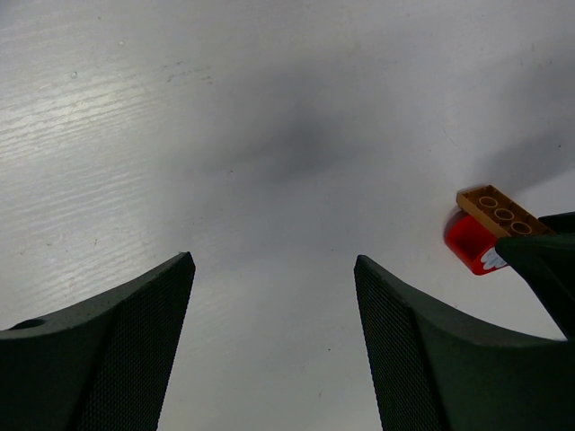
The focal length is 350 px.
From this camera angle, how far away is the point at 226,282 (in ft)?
0.815

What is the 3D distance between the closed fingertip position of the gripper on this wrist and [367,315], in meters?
0.046

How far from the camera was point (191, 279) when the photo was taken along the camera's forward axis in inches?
6.01

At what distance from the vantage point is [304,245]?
0.837 feet

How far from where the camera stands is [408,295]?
98 mm

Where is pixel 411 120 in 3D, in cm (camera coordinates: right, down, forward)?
(8.8, -6.9, 24.7)

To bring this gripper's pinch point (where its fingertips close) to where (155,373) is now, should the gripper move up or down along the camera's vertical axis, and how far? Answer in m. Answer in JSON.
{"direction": "down", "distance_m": 0.032}

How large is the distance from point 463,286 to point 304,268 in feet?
0.496

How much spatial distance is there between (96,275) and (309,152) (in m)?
0.159

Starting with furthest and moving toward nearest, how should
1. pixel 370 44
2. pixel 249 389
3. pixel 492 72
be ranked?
pixel 249 389, pixel 492 72, pixel 370 44

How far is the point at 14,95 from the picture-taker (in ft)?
0.607

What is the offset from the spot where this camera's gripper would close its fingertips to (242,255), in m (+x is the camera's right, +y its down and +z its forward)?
(-0.025, 0.009, 0.096)

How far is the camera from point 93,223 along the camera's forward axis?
0.214 metres

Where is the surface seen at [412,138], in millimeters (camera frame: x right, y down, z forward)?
(91, -57, 252)

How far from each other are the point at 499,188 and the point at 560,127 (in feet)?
0.227

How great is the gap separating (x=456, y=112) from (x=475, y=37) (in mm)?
51

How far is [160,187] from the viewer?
0.714 ft

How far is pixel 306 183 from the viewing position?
0.792ft

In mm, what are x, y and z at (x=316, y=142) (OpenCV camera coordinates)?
(20, -50, 235)

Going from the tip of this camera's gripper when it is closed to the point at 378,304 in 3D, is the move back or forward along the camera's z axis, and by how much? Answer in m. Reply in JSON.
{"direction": "back", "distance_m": 0.036}

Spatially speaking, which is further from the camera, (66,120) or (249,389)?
(249,389)

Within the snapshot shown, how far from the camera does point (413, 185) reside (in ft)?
0.864

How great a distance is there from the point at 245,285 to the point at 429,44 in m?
0.209

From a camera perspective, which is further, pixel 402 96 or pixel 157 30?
pixel 402 96

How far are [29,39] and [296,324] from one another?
24.4cm

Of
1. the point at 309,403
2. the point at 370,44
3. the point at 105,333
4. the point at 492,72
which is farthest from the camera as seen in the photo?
the point at 309,403

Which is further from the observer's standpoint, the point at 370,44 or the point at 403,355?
the point at 370,44
